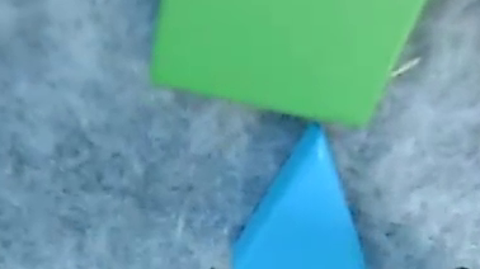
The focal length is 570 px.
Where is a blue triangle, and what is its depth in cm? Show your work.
Position in the image: (305, 237)
Opposite edges: (233, 258), (352, 220)
Size in the image = √((352 − 233)² + (258 − 220)²) = 125 px
Actual size ≈ 2.5 cm
Distance from the camera = focal length × actual size ÷ size in the image = 570 × 2.5 ÷ 125 = 11.4 cm
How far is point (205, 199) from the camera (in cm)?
11.2
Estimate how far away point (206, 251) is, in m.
0.121
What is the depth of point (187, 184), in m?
0.110
